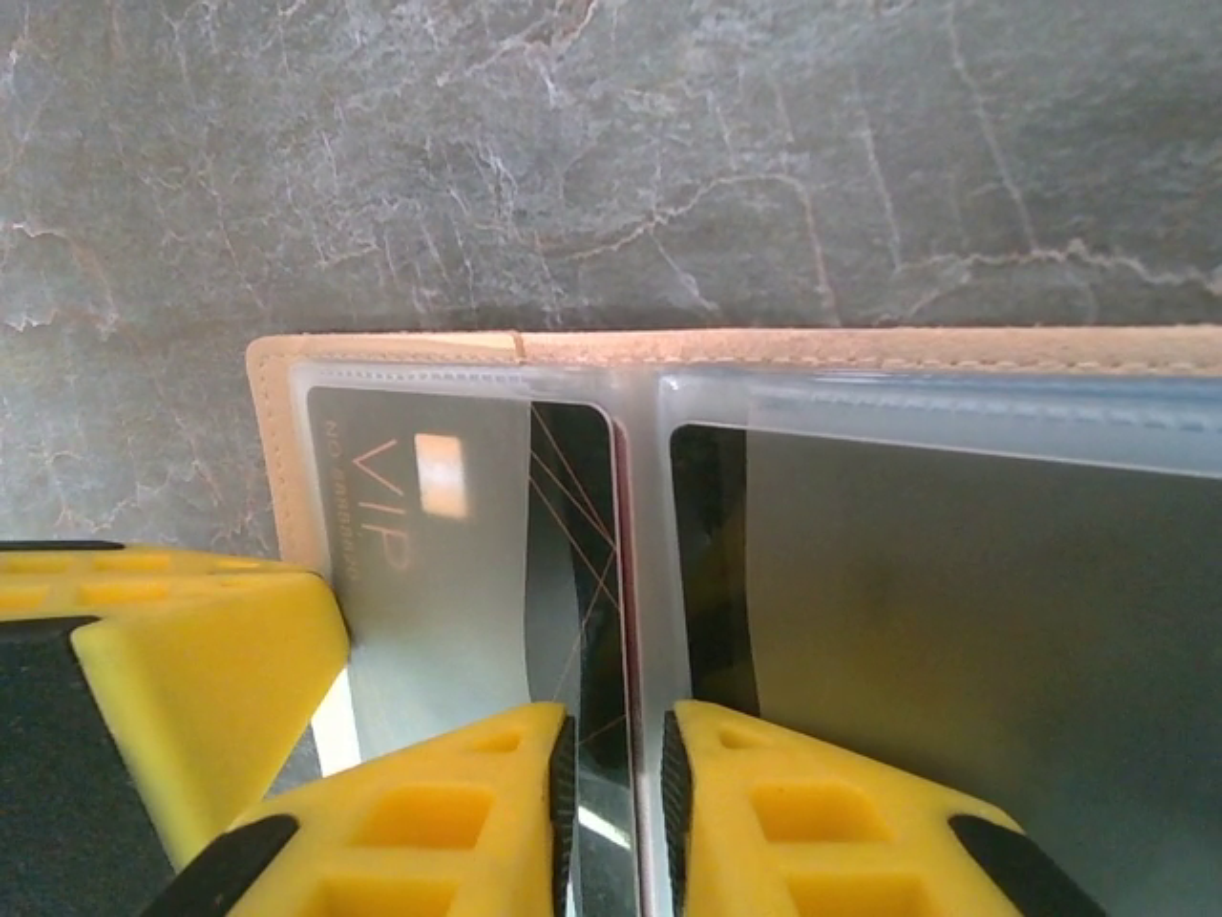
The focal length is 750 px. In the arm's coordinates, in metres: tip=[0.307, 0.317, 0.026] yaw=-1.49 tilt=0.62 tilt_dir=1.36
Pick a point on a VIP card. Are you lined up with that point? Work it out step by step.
VIP card: pixel (430, 574)
Spot straight below the gripper: (621, 733)
Gap right in the image ≈ -0.035 m
Gap up in the image ≈ 0.012 m
Image right, in the arm's axes = (cos(yaw), sin(yaw)) = (cos(-1.49), sin(-1.49)) = (0.081, -0.997)
Image up, in the arm's axes = (-sin(yaw), cos(yaw)) = (0.997, 0.081)
Move = gap right × image right + gap up × image up = -0.035 × (0.081, -0.997) + 0.012 × (0.997, 0.081) = (0.009, 0.036) m
New position = tip + move = (0.307, 0.317) + (0.009, 0.036) = (0.316, 0.353) m
Distance to move = √(0.009² + 0.036²) = 0.037 m
Lined up (within 0.02 m)? 0.037 ≥ 0.02, so no
